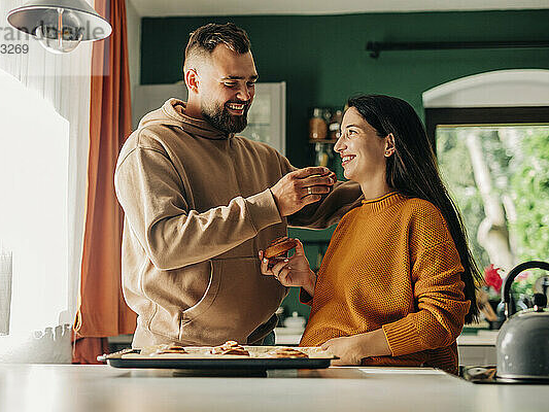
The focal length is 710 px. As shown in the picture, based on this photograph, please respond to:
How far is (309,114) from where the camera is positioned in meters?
4.36

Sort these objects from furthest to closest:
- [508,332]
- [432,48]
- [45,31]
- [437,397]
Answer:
1. [432,48]
2. [45,31]
3. [508,332]
4. [437,397]

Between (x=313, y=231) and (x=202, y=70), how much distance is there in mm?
2317

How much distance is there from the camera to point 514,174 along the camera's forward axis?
448 centimetres

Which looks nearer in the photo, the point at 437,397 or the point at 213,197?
the point at 437,397

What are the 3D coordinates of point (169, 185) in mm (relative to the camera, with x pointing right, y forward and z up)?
(-259, 1741, 49)

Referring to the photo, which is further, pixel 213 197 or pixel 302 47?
pixel 302 47

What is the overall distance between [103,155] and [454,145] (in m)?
2.26

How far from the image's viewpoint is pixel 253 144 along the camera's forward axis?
2.17 metres

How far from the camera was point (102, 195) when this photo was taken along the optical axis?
3.36 metres

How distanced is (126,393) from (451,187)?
3815mm

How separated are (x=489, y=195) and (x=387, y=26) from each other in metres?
1.23

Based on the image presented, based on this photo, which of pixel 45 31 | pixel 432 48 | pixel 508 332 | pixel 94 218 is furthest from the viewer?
pixel 432 48

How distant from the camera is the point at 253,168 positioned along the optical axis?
6.80ft

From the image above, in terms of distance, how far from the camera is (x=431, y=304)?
1572 mm

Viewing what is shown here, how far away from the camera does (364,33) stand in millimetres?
4415

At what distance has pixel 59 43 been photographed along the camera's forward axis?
2.11m

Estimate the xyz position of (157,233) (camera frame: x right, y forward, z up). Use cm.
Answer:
(-28, 166, -6)

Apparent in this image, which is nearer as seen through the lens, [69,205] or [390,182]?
[390,182]

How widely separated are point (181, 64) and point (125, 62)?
72cm

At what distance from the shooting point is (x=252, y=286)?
6.12 feet

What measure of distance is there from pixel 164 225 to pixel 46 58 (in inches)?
51.8

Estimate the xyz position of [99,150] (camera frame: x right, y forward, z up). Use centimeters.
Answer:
(-83, 335, 26)
